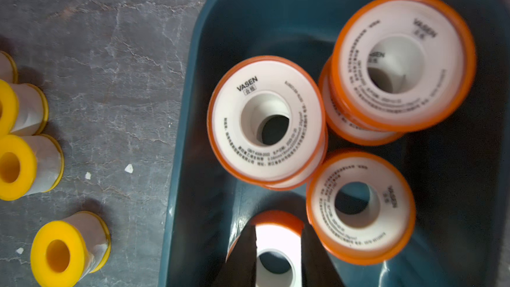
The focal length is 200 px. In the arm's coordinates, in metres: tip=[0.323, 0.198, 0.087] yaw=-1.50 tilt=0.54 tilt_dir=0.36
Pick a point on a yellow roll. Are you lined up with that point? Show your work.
Yellow roll: at (72, 244)
Where the gripper would land: (290, 195)
Gap right in the image ≈ -0.191 m
Gap up in the image ≈ -0.045 m
Image right, in the arm's axes = (cos(yaw), sin(yaw)) = (cos(-1.50), sin(-1.50)) = (0.071, -0.997)
Image up, in the arm's axes = (-sin(yaw), cos(yaw)) = (0.997, 0.071)
Move = gap right × image right + gap up × image up = -0.191 × (0.071, -0.997) + (-0.045) × (0.997, 0.071) = (-0.058, 0.187) m
Target = tip + move = (0.323, 0.198) + (-0.058, 0.187) = (0.265, 0.385) m
Length of the move = √((-0.058)² + 0.187²) = 0.196 m
Lined up (within 0.02 m)? 0.196 ≥ 0.02, so no
